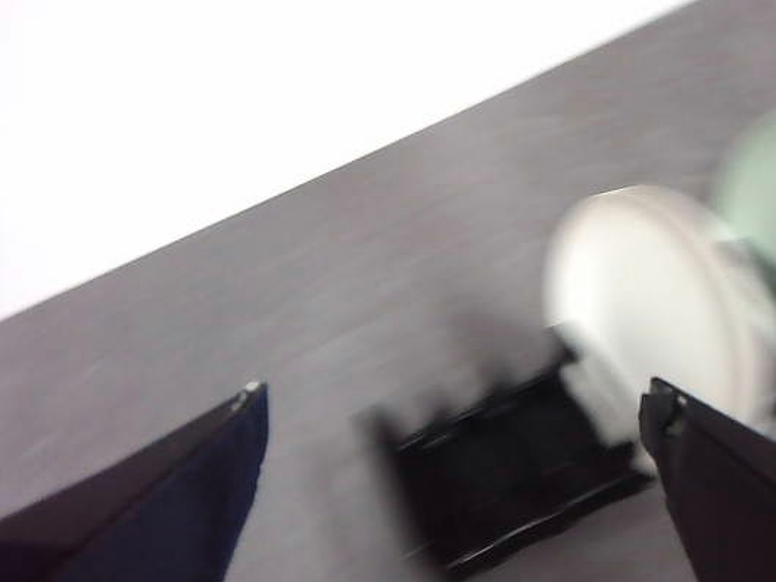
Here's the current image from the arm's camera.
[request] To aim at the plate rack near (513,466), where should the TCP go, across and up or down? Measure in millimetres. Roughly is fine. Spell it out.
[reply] forty-two millimetres to the right, then two hundred forty-eight millimetres down
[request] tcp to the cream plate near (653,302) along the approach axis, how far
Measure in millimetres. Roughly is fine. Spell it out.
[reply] three hundred thirty millimetres
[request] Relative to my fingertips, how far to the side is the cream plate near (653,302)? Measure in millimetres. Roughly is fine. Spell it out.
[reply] one hundred forty-two millimetres to the right
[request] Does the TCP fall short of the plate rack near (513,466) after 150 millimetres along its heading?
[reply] yes
